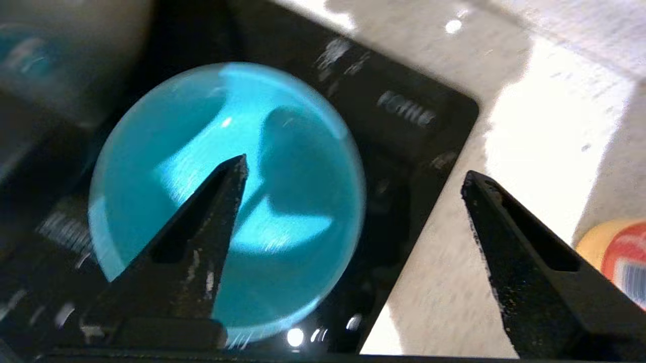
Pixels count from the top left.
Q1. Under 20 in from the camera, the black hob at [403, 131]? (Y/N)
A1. Y

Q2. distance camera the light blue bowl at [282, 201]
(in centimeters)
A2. approximately 18.6 cm

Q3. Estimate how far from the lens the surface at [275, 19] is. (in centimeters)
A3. approximately 20.1 cm

